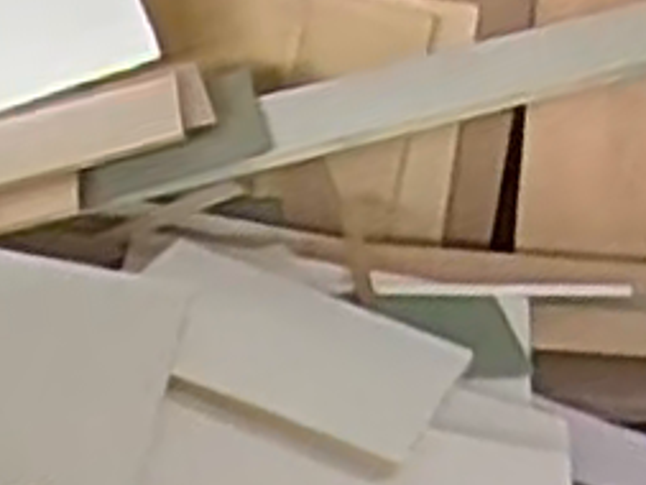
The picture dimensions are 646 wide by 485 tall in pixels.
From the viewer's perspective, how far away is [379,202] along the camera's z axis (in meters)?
2.299

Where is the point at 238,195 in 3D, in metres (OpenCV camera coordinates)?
(-0.116, -0.065, 2.319)

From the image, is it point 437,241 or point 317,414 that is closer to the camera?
point 317,414

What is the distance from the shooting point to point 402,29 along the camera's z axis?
7.513 ft

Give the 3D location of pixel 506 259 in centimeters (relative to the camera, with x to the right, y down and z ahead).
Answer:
(25.3, 2.3, 231.7)

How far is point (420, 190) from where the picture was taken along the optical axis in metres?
2.304

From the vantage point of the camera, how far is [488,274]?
2.343m

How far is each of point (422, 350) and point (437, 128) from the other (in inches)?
19.50

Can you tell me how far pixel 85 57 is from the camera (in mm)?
2134

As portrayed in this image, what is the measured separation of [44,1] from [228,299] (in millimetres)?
516

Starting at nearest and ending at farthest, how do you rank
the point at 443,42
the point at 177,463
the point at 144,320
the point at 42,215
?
the point at 177,463 < the point at 144,320 < the point at 42,215 < the point at 443,42

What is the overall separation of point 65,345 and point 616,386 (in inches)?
28.08

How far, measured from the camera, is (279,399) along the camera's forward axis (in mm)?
1839

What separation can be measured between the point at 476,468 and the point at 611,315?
47.5cm

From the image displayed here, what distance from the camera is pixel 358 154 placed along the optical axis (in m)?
2.291

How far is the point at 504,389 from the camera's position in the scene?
1.982 meters

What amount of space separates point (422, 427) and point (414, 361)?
0.244 ft

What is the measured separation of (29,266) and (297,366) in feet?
1.019

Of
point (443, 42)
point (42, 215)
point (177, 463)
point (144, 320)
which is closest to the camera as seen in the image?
point (177, 463)

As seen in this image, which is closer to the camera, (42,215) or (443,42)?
(42,215)

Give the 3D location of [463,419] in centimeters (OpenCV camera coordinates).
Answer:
(15.8, 20.0, 188.9)

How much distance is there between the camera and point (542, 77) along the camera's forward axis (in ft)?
7.389
